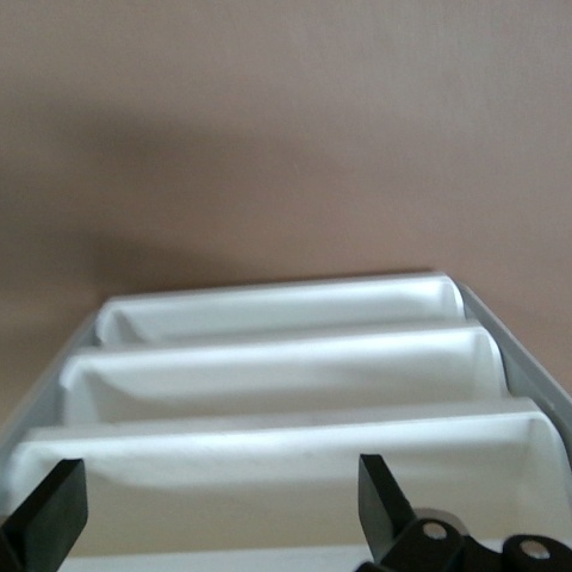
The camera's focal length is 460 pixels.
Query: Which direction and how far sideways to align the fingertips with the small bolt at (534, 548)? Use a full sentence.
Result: The left/right displacement of the small bolt at (534, 548) relative to the tool tip is 6.8 cm right.
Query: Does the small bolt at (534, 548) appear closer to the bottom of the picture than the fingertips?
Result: Yes.
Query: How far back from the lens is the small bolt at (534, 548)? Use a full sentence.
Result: The small bolt at (534, 548) has a depth from the camera of 9.3 cm.
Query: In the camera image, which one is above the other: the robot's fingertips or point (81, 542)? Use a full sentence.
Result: In the camera image, the robot's fingertips are above point (81, 542).
